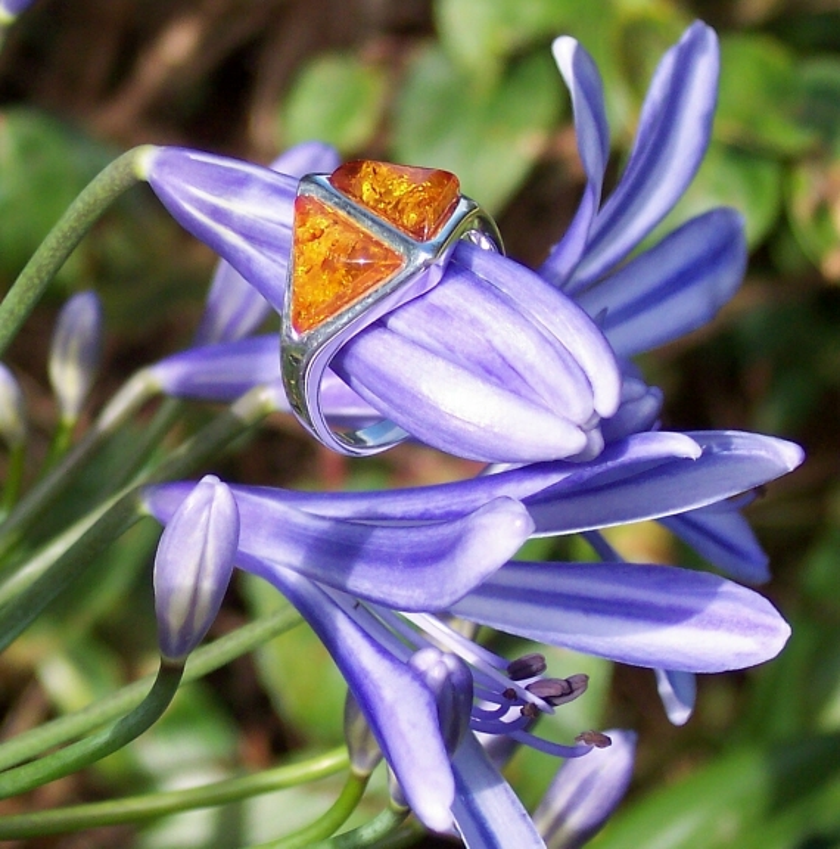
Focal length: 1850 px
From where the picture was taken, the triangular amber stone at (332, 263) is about 0.158 meters away.
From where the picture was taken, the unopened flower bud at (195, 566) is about 0.155 meters away.
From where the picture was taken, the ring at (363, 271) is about 0.158 meters away.
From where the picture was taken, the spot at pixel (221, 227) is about 0.171 meters away.
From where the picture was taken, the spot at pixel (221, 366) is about 0.201 meters away.
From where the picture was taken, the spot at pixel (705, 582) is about 0.164 meters away.
